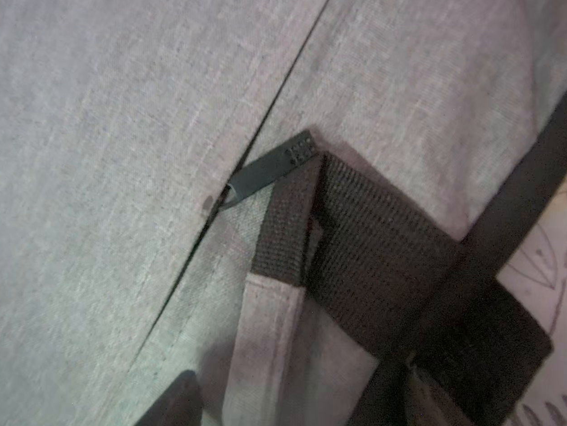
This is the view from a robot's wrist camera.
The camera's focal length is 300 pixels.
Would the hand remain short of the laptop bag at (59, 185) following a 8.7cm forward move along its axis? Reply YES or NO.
NO
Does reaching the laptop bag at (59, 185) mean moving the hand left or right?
Left
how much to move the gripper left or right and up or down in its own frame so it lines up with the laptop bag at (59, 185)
8.8cm left, 4.9cm up
